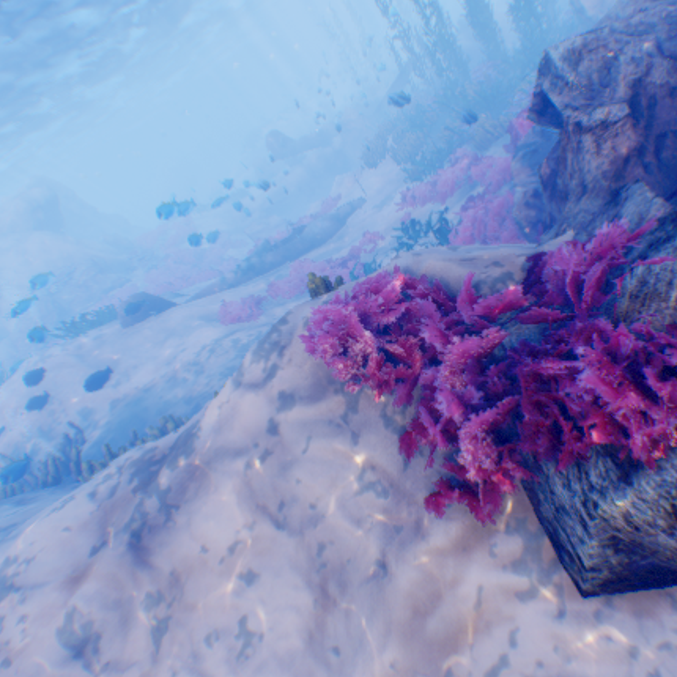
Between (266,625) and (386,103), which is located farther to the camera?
(386,103)

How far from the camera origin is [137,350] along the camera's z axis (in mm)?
16547

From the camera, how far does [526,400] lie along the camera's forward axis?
13.1ft

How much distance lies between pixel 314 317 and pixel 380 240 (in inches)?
483

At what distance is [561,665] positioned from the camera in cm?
387

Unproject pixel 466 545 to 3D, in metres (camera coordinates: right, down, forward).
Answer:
(1.17, 1.84, 4.53)

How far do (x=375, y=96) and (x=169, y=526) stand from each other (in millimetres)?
37736

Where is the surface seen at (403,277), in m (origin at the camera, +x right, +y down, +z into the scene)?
(0.68, -0.63, 5.05)

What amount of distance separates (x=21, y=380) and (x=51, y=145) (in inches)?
1710

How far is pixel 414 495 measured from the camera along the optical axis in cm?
491

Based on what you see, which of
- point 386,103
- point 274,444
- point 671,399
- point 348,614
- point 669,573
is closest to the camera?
point 671,399

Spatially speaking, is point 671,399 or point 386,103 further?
point 386,103

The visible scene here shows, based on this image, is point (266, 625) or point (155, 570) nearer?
point (266, 625)

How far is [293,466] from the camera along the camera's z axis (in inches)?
211

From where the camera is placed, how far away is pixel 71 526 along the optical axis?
6488 millimetres

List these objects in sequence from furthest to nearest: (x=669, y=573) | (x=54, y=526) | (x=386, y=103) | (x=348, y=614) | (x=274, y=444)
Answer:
(x=386, y=103)
(x=54, y=526)
(x=274, y=444)
(x=348, y=614)
(x=669, y=573)

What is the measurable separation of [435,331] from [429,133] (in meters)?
19.0

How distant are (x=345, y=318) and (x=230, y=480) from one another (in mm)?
2187

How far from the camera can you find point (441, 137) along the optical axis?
19469mm

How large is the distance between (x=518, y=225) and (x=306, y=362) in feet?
21.2

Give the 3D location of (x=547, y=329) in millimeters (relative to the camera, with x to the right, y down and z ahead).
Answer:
(1860, -84, 4315)

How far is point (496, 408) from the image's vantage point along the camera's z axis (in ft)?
13.5

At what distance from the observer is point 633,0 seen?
7.37 meters
